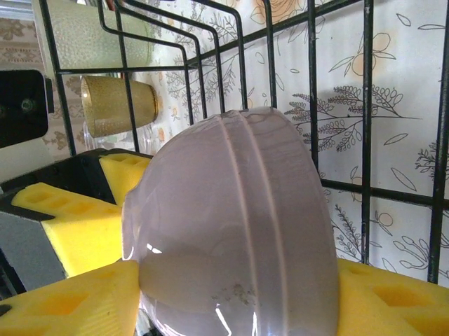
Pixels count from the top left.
**to reach the amber cup seen at column 119, row 105 the gripper should move how much each direction in its frame**
Left by 0.122 metres, up by 0.004 metres, forward by 0.246 metres

